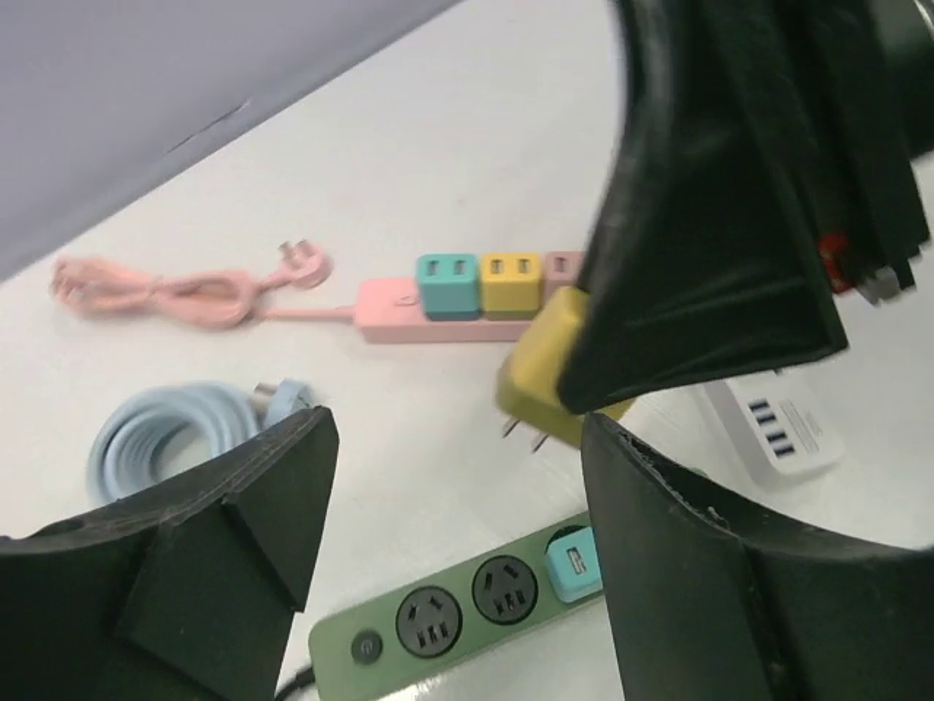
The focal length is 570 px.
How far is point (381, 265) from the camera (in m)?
0.481
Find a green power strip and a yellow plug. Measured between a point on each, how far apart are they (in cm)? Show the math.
Green power strip: at (361, 660), depth ~ 30.1 cm
Yellow plug: at (527, 380), depth ~ 18.9 cm
Difference in the image plane ~ 17.2 cm
Depth difference = 30.1 - 18.9 = 11.2 cm
Distance = sqrt(difference in the image plane**2 + depth difference**2) = sqrt(17.2**2 + 11.2**2) = 20.5 cm
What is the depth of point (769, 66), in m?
0.111
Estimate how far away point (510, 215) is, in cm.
49.8
